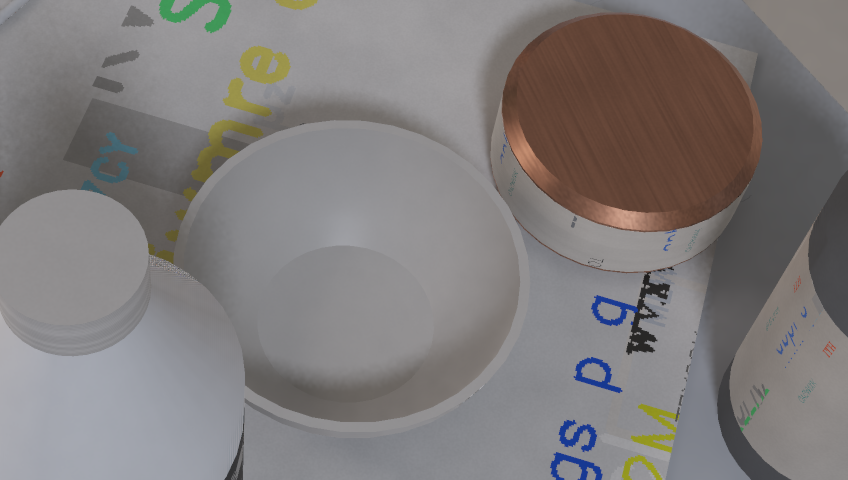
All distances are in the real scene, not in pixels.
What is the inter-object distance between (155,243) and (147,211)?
1.2cm

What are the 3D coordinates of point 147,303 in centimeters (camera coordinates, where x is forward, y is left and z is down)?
(32.6, 5.5, 1.3)

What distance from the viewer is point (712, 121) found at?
52.8 cm

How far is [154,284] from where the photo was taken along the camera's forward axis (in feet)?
1.127

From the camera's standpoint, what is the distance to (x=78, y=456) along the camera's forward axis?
1.106 feet

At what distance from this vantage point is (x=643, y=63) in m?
0.537

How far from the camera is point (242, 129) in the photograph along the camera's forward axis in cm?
55.0

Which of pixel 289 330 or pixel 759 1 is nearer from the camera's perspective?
pixel 289 330

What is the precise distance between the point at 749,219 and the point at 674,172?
51mm

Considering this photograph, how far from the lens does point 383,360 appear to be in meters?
0.507

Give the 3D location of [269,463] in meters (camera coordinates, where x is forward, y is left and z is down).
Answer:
(0.491, 0.046, 0.066)

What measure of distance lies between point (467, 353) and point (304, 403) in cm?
5.1

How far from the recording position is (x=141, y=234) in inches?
12.59

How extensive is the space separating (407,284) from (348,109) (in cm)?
7.2

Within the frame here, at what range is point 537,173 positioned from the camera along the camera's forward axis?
1.685 ft

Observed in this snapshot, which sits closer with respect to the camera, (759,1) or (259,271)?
(259,271)

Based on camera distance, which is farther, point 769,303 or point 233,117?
point 233,117
